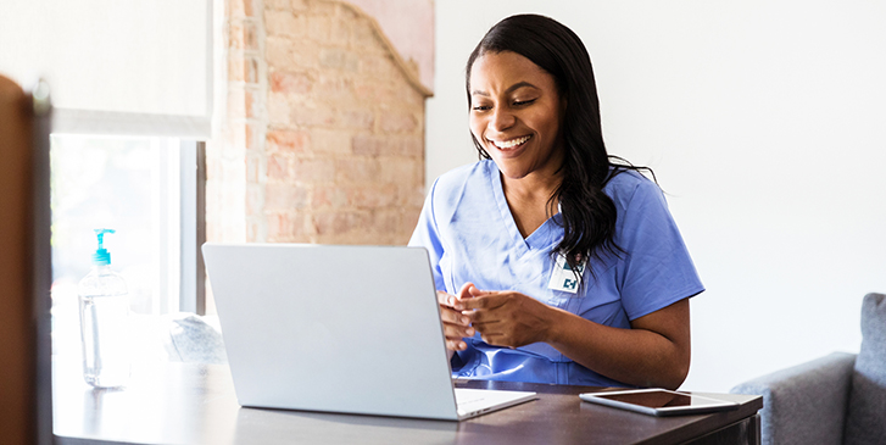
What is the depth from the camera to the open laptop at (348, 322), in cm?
104.6
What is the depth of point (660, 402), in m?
1.094
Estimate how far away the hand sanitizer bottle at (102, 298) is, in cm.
132.2
